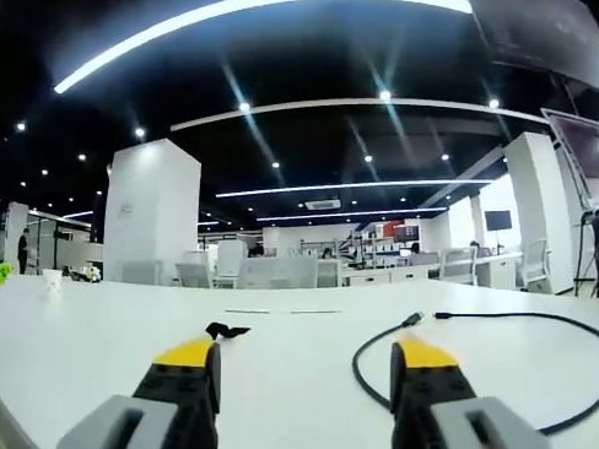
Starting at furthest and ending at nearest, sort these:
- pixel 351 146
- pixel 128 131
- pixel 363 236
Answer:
pixel 363 236, pixel 351 146, pixel 128 131

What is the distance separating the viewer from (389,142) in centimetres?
375.4

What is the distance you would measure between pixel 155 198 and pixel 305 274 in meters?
2.388

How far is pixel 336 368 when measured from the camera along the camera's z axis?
0.790 feet

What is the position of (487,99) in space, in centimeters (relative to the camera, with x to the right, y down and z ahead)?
(251.4, -165.6, 247.4)

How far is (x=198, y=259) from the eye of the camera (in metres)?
2.696

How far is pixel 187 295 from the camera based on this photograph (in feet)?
2.999

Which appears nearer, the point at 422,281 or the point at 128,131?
the point at 422,281

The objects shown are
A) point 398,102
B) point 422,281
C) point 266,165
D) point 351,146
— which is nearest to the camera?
point 422,281

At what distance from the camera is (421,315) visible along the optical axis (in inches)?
14.94

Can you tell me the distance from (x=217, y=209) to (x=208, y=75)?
3.202 metres

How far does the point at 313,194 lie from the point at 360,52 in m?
3.219

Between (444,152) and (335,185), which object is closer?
(444,152)

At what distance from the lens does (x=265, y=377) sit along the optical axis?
22.5 centimetres

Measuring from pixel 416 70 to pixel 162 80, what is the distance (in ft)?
9.162

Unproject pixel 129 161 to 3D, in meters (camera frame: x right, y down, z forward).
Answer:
(-2.325, -0.851, 2.905)

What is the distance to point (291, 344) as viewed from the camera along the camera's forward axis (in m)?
0.342

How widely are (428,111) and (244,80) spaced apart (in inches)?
93.57

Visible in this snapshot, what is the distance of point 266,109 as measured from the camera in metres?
2.723

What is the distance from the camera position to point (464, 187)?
4.826 metres

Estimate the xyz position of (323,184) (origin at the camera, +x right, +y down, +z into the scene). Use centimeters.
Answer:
(48.5, -80.8, 519.4)

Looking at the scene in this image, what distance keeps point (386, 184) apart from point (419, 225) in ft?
3.702

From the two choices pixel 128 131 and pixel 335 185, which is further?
pixel 335 185
